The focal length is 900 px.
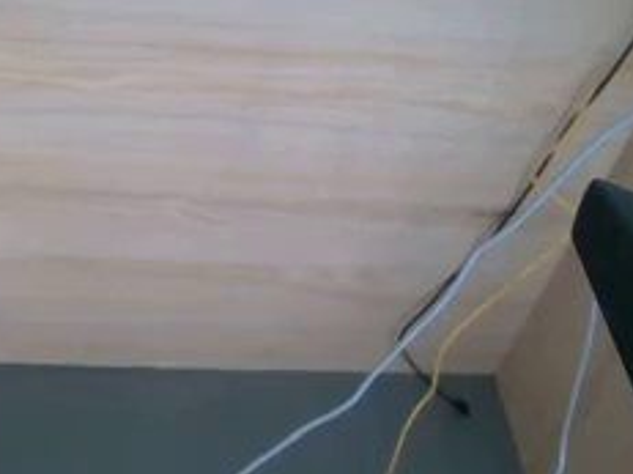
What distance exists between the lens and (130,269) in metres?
1.048

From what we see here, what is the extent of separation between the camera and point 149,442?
110.4 centimetres

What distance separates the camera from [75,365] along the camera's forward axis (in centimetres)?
114.6

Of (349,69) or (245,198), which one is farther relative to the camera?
(245,198)

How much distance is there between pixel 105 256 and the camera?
3.355ft

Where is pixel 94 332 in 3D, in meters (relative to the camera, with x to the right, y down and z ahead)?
(-0.279, 0.125, 1.116)

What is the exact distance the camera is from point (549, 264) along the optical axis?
1.142 metres

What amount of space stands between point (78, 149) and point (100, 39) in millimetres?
132

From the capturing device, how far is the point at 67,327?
109.9 centimetres

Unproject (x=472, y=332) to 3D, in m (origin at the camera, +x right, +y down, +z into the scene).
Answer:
(0.190, 0.129, 1.222)

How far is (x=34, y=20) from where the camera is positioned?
80.1 centimetres

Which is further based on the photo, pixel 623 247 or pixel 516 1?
pixel 516 1

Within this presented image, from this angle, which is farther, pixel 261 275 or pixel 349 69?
pixel 261 275

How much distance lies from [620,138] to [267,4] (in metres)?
0.408

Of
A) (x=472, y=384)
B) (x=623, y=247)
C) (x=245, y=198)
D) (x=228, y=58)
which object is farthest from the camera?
(x=472, y=384)

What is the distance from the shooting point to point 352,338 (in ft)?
3.929

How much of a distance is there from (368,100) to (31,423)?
0.556 meters

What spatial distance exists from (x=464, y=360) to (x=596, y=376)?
21.7 cm

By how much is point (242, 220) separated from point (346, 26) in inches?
10.23

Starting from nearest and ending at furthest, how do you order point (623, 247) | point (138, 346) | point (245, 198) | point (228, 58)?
point (623, 247) < point (228, 58) < point (245, 198) < point (138, 346)

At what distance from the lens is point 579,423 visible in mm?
1098

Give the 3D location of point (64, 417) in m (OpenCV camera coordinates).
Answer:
(-0.313, 0.228, 1.098)

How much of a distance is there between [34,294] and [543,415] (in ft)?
2.061
